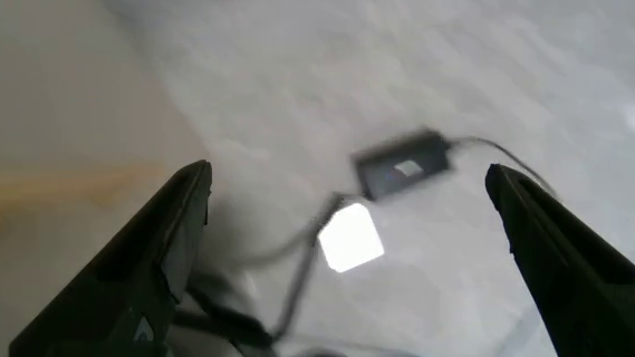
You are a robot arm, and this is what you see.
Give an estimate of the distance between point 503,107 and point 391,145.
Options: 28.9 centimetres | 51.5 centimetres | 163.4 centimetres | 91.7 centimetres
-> 28.9 centimetres
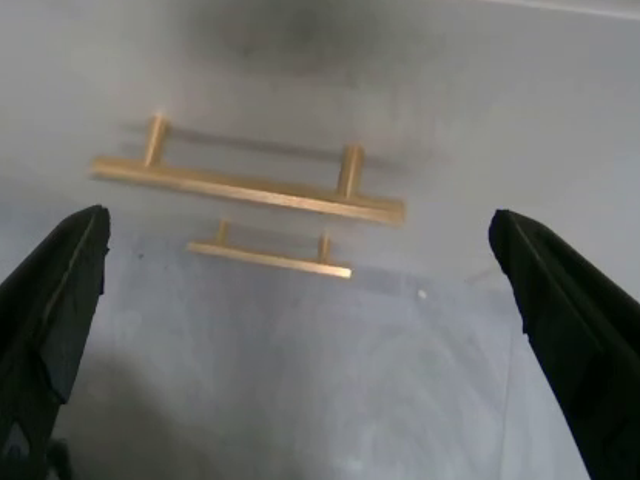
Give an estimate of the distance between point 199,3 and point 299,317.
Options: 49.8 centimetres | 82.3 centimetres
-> 49.8 centimetres
